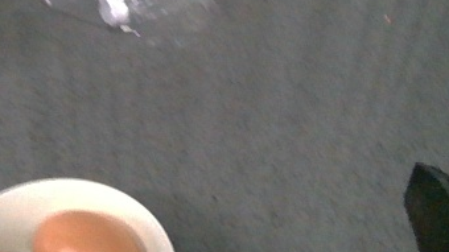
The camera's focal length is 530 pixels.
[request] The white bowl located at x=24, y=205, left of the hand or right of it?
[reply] left
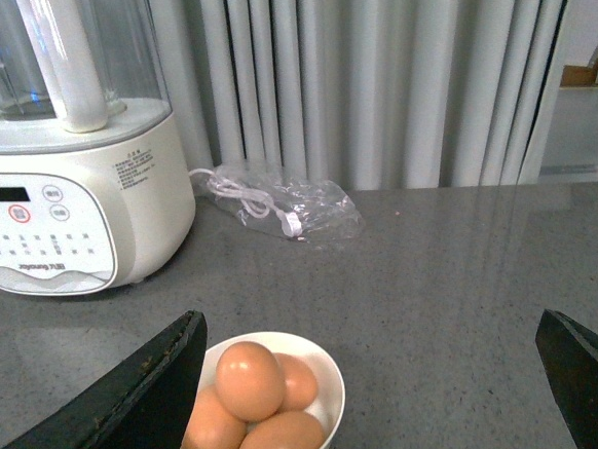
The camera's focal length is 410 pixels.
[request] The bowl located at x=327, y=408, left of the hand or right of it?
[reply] left
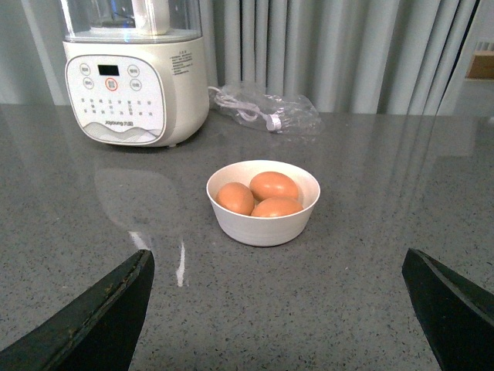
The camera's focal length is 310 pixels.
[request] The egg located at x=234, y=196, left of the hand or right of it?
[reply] left
